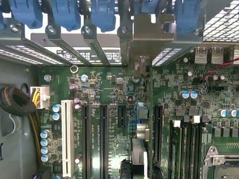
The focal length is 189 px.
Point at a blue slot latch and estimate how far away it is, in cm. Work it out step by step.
Position in the image: (103, 11)
Opposite edges: (91, 14), (114, 14)
Span in pixels = 114 − 91 = 23 px
Actual span ≈ 1.2 cm
Depth = focal length × actual span ÷ span in pixels = 189 × 1.2 ÷ 23 = 9.9 cm
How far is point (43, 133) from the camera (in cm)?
21.1
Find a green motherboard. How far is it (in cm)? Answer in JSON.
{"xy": [115, 87], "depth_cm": 21.6}
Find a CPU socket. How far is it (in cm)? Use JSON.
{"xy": [232, 171], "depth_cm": 22.4}
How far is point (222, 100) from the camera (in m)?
0.219
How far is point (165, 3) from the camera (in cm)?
9.9
